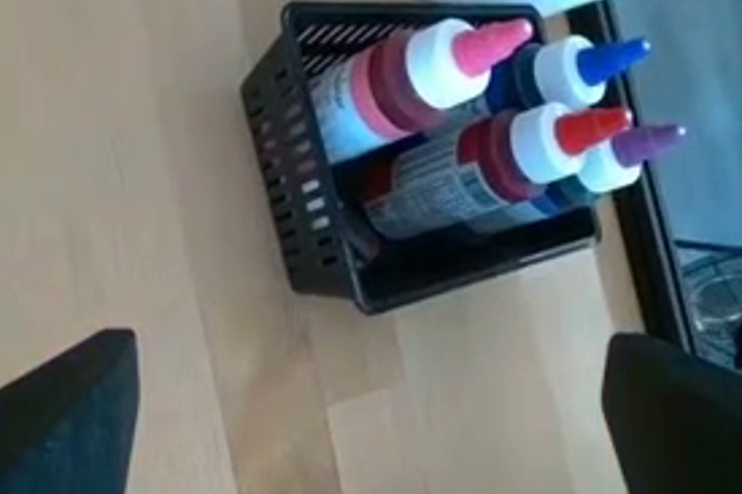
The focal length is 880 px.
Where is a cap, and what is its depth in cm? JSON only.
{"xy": [484, 47], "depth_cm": 28.3}
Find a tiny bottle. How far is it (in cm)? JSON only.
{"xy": [384, 93], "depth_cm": 30.0}
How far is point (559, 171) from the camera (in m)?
0.31
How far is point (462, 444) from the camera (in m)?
0.39
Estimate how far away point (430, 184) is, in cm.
34.4
